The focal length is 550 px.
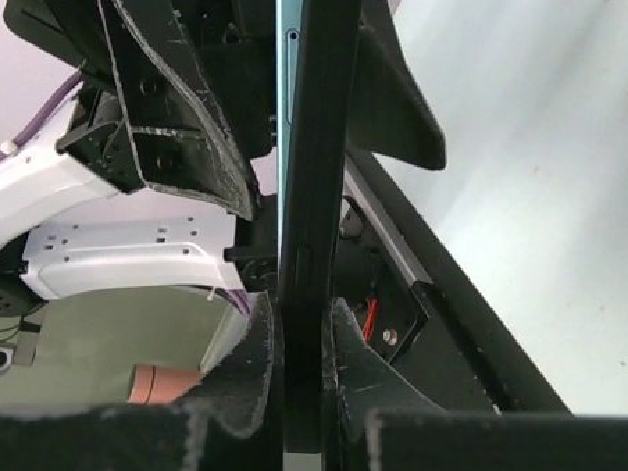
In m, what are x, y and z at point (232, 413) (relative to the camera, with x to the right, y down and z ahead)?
(-0.011, 0.024, 0.073)

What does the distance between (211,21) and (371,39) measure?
7.2 centimetres

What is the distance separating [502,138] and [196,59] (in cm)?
31.5

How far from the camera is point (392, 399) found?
0.080 metres

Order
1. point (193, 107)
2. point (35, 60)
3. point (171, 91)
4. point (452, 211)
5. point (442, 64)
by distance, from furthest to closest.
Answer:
point (35, 60) > point (442, 64) > point (452, 211) > point (171, 91) > point (193, 107)

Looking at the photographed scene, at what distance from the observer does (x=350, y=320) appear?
0.124m

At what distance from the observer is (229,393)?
0.082 m

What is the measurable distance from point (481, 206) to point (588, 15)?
15.6 centimetres

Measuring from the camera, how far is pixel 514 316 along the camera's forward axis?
1.244 ft

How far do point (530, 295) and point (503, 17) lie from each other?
257mm

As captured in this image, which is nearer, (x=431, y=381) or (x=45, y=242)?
(x=431, y=381)

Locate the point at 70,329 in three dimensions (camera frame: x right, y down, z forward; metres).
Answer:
(-0.442, 0.172, 0.977)

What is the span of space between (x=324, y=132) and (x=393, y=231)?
43.8cm

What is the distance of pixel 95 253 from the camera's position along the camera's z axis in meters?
0.480

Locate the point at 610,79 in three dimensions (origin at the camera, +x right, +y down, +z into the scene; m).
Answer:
(0.195, -0.102, 0.357)

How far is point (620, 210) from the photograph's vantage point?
0.325 metres

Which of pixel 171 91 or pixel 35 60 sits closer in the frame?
pixel 171 91

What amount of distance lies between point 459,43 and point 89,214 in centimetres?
55.9

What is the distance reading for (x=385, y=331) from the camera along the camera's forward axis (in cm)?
49.5

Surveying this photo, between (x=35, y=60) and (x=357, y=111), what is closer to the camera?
(x=357, y=111)

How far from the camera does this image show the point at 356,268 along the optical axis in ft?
1.716

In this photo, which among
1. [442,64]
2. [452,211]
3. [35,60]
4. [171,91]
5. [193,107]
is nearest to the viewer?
[193,107]

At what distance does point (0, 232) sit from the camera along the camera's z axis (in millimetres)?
434
